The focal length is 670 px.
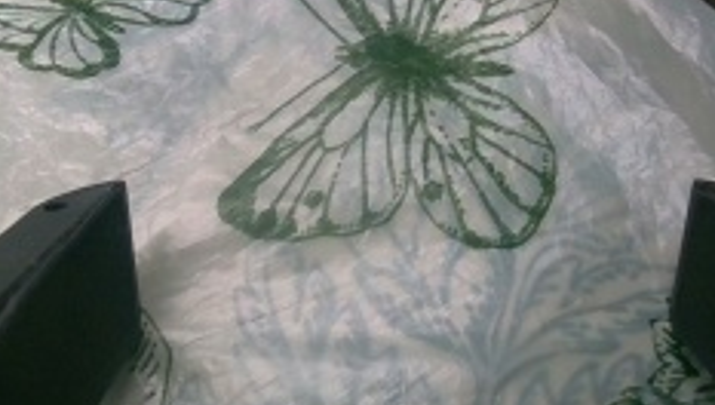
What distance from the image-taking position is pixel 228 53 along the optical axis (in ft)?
0.420

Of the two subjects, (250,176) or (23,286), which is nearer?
(23,286)

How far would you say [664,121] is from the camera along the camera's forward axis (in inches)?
4.82

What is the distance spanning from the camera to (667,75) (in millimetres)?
127

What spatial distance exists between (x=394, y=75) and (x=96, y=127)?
56 mm

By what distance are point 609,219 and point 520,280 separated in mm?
20

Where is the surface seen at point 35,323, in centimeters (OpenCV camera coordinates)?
(-3.3, 1.2, 6.7)

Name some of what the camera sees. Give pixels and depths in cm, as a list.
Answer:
- bag (382, 115): 12.2 cm

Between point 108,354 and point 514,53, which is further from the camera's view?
point 514,53

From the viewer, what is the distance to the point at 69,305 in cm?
7.4

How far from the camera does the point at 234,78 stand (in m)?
0.125

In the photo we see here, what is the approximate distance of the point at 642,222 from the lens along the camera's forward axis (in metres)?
0.114

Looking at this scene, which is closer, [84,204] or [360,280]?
[84,204]

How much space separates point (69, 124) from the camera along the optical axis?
0.120m

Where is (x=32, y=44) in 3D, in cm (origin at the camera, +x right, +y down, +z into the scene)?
(-6.4, -3.1, 12.8)

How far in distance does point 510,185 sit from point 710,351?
4.0 cm

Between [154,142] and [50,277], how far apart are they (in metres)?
0.052

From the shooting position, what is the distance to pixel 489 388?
0.102 m
